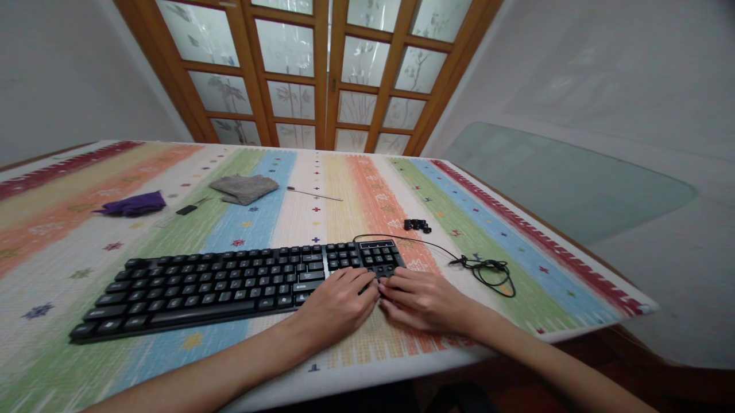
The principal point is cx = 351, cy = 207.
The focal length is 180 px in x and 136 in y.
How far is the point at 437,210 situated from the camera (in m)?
0.523

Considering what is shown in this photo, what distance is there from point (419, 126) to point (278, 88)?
149.4 cm

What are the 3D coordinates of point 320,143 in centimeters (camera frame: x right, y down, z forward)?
(-37.1, -102.0, 214.2)

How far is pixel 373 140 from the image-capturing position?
2.136m

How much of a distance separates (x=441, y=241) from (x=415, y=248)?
78mm

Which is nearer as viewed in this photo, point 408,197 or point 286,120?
point 408,197

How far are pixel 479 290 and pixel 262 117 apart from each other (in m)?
2.231

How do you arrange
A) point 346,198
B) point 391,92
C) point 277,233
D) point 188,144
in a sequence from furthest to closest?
point 391,92, point 188,144, point 346,198, point 277,233

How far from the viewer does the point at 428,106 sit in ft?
6.114

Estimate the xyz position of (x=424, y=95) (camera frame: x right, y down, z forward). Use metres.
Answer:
(0.717, -1.472, 1.765)

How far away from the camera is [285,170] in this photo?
0.607 metres

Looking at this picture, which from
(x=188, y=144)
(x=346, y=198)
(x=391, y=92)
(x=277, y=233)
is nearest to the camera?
(x=277, y=233)

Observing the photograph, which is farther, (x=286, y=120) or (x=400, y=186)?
(x=286, y=120)

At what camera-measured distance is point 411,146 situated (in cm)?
222.5

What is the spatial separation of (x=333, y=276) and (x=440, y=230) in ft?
1.048

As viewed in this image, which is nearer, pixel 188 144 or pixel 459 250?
pixel 459 250

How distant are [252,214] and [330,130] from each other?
188.8cm

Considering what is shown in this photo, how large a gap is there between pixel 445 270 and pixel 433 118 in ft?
7.504

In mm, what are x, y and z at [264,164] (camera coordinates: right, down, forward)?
(-310, -204, 633)

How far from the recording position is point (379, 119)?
1.947m

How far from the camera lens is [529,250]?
1.430 ft

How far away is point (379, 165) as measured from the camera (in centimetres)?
74.4

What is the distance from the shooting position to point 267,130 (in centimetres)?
184.6
